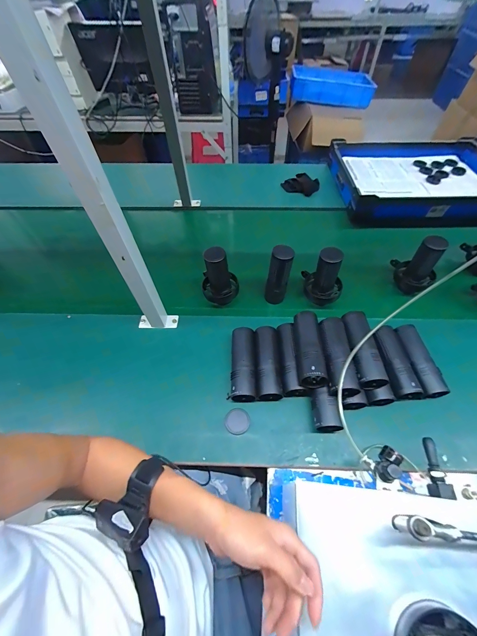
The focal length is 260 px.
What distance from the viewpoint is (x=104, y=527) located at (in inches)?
12.15

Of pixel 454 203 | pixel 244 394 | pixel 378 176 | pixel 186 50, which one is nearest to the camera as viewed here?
pixel 244 394

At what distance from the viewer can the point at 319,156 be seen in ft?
7.054

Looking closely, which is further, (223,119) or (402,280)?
(223,119)

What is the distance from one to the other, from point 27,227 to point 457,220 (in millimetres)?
1734

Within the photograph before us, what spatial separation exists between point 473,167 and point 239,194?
3.578 ft

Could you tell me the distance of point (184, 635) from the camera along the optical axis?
12.27 inches

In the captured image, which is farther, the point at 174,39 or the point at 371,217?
the point at 174,39

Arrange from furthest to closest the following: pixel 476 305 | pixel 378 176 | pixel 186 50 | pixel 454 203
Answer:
pixel 186 50 > pixel 378 176 > pixel 454 203 > pixel 476 305

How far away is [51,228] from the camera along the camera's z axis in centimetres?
115.1

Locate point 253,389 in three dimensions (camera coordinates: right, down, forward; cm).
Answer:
(3.2, 14.9, 54.0)

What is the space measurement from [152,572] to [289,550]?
174 millimetres

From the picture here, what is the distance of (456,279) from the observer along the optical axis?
784 mm

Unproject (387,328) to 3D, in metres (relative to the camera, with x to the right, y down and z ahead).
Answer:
(0.350, 0.025, 0.601)

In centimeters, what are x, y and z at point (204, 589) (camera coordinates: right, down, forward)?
(-4.7, 37.7, 36.3)

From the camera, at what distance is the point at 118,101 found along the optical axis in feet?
5.458

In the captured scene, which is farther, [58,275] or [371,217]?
[58,275]

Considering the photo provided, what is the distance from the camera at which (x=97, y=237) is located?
46.66 inches

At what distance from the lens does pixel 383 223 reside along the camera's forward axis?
0.943 m

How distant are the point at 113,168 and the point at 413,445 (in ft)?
4.721

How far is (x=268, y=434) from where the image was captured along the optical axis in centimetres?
53.2

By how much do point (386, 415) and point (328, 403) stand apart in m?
0.199

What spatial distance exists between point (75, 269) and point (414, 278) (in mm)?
1499
